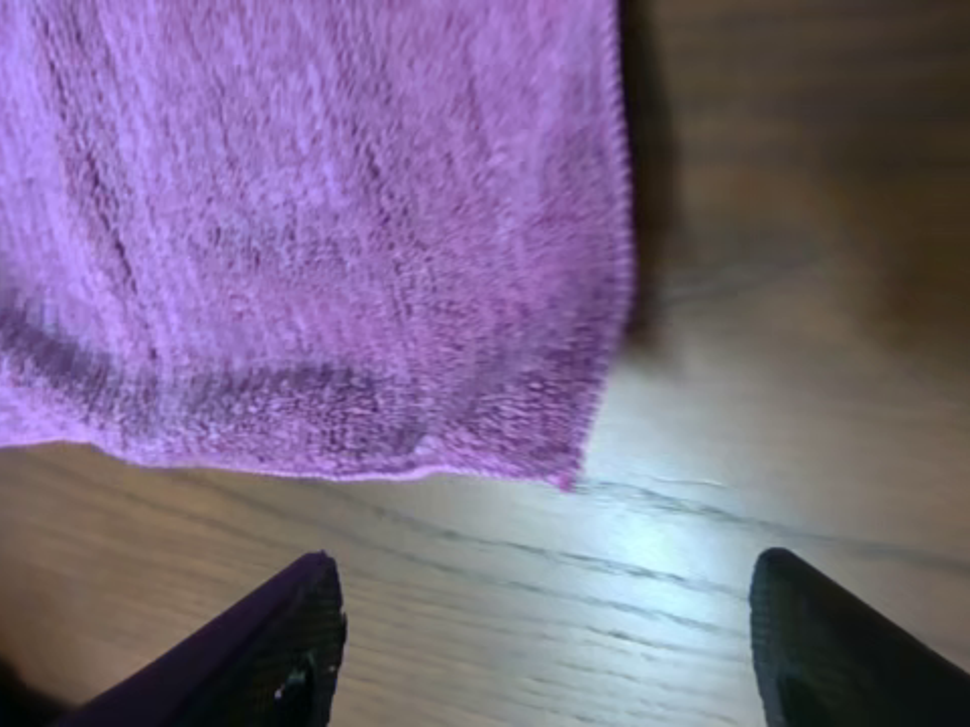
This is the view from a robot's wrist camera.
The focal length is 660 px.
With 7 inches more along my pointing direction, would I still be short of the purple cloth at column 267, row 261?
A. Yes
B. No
B

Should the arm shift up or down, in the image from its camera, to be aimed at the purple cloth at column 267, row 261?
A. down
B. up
B

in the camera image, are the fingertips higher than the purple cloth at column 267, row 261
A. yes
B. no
B

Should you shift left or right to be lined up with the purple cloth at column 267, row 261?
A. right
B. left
B

